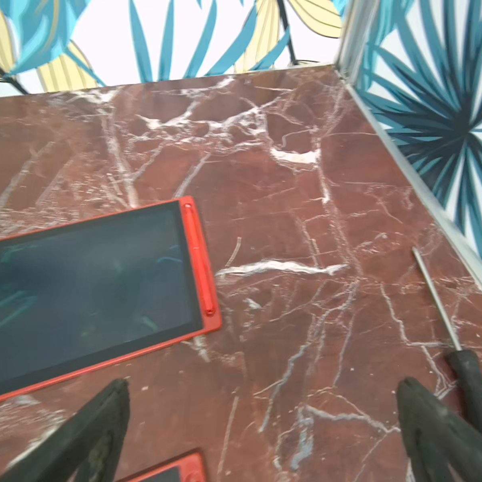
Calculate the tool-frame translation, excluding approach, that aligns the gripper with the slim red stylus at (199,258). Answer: left 65 millimetres; down 50 millimetres
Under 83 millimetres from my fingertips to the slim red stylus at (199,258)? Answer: no
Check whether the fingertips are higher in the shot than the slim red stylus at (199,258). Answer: no
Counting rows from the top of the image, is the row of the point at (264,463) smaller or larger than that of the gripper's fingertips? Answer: larger
